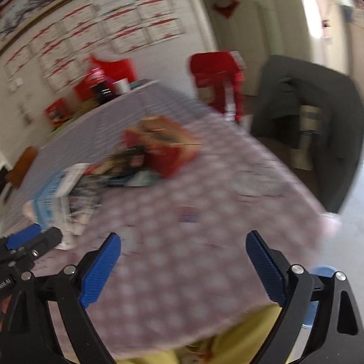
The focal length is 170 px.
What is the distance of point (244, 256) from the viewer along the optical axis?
0.508 ft

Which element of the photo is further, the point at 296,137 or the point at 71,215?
the point at 296,137

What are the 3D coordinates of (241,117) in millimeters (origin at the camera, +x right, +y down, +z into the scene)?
(354, -386, 928)

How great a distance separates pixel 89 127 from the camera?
2.108 feet

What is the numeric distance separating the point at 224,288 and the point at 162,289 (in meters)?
0.06

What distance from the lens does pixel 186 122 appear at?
374mm

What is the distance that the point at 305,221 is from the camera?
153mm

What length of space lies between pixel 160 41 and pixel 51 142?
41.64 inches

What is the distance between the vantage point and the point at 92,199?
27.3cm

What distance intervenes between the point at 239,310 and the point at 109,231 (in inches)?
7.73

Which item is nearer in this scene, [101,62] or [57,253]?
[57,253]

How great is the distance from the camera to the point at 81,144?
52.1cm

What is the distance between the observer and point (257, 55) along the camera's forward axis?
1.53 metres

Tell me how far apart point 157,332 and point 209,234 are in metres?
0.12

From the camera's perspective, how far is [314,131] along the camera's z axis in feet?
1.50

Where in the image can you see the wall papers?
[124, 25]

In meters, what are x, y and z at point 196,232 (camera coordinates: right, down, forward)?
(0.017, 0.058, 0.190)

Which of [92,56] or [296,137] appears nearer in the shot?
[296,137]
